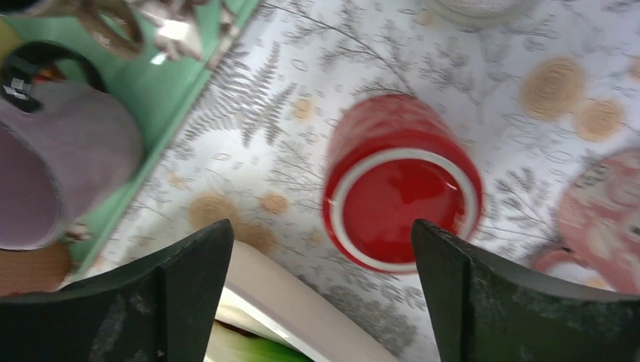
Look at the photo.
Compare the mug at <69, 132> and the small red cup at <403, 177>: which one is farther from the gripper's fingertips?
the mug
Going by the image alone, is the small red cup on the right or the left of the green tray at <156, 90>?
right
Tell me whether the small red cup needs to go down or up in the image to reach the green tray at <156, 90>.
up
The green tray at <156, 90> stays put while the small red cup is moved to it. Is that move closer to the camera or farther from the camera?
farther
